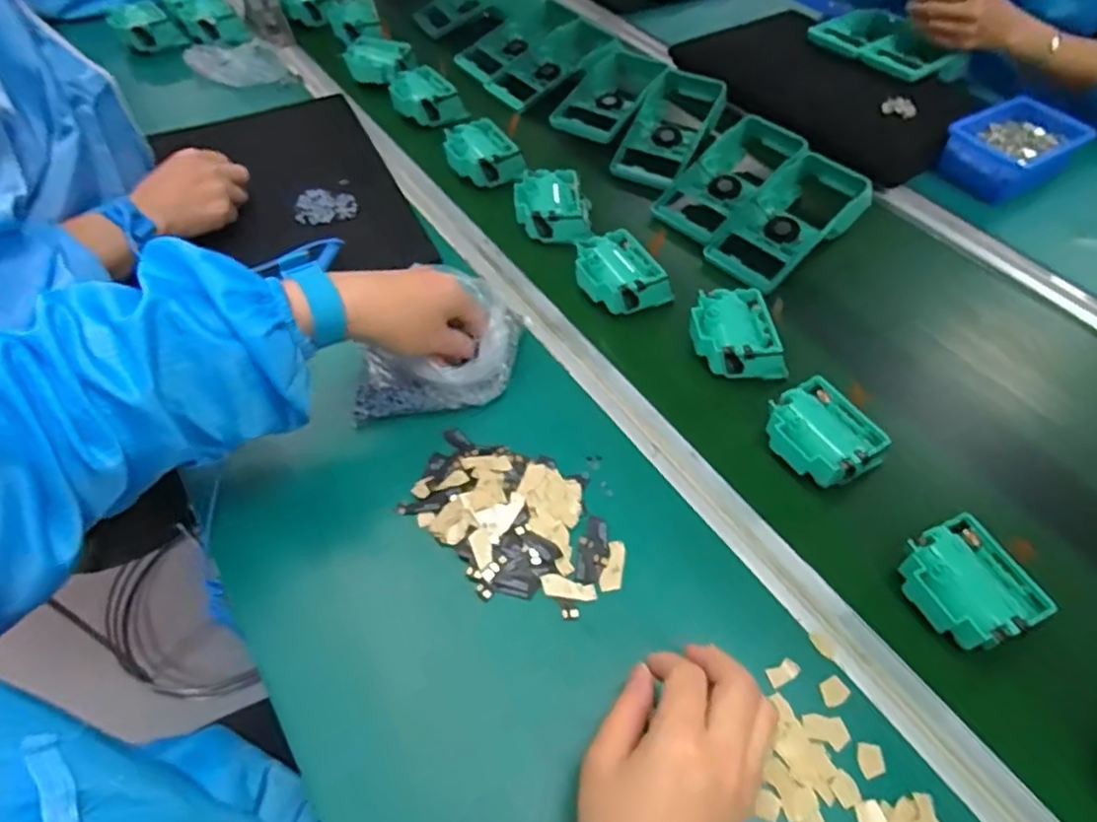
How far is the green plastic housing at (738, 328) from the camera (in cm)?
56.5
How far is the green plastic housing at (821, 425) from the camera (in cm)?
50.0
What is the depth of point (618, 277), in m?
0.592
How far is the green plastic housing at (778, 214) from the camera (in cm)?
66.6
